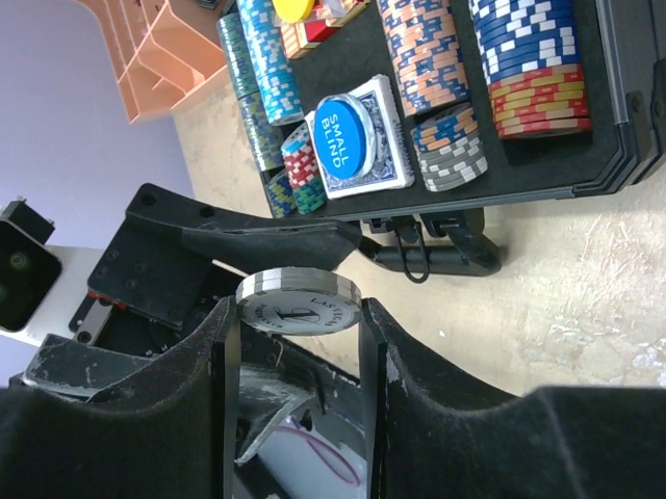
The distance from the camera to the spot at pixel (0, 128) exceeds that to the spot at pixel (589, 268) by 428mm.
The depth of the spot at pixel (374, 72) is 275mm.
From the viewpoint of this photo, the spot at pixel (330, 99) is 292mm away.
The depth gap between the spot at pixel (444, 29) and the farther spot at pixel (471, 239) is 55mm.
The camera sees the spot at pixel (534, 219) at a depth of 280mm.
